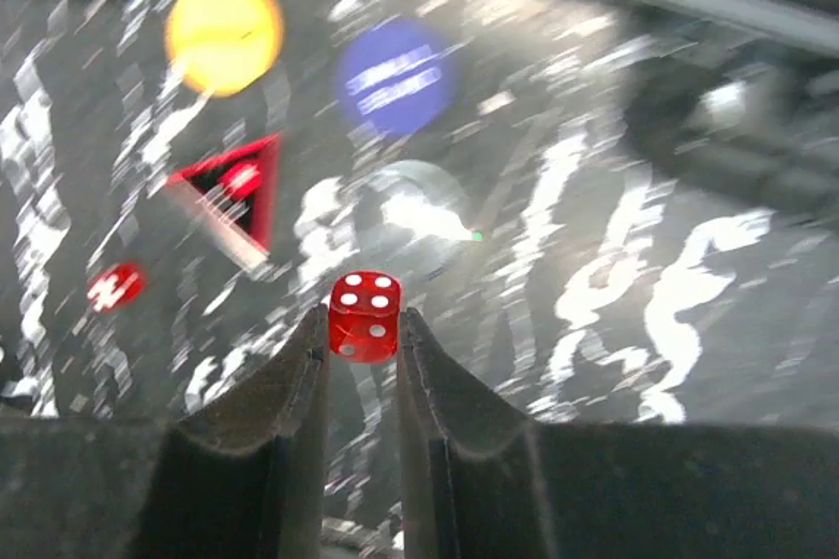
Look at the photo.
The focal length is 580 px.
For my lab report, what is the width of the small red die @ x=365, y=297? about 0.6 inches
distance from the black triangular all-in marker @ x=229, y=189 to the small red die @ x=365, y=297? about 6.3 inches
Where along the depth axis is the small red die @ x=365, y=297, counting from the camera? about 5.3 inches
